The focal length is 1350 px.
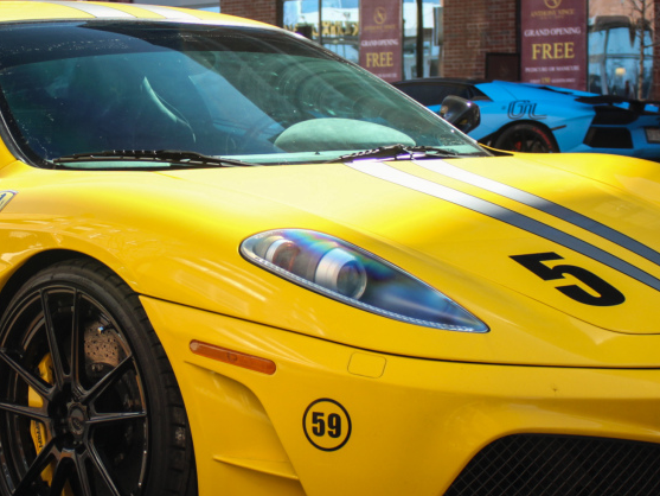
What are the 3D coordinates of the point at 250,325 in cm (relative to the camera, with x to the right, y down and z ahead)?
(-16, 15, 267)

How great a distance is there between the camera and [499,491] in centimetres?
261

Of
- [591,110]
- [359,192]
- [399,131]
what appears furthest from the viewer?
[591,110]

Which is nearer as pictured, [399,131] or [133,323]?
[133,323]

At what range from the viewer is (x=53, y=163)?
10.9ft

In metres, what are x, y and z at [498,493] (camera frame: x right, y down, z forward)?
(0.32, 0.47, 2.61)

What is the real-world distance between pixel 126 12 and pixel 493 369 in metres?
2.06

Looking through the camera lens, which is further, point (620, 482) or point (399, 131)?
point (399, 131)

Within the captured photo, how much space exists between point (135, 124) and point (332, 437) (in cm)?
128

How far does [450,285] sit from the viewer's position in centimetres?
273

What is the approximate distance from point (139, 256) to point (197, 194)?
21 cm

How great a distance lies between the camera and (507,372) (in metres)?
2.56

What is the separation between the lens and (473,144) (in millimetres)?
4039

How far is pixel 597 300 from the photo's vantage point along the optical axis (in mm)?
2807

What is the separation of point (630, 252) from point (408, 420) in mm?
825

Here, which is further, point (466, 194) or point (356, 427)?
point (466, 194)

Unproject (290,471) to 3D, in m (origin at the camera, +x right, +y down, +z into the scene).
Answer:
(-0.08, 0.44, 2.65)

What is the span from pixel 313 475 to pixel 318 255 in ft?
1.44

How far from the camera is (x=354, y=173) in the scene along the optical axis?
331 cm

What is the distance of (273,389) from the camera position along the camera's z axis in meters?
2.63

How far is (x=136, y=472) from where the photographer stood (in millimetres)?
2908

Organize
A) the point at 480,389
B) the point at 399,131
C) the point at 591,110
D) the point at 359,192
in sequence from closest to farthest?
the point at 480,389
the point at 359,192
the point at 399,131
the point at 591,110

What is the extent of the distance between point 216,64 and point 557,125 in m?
10.6
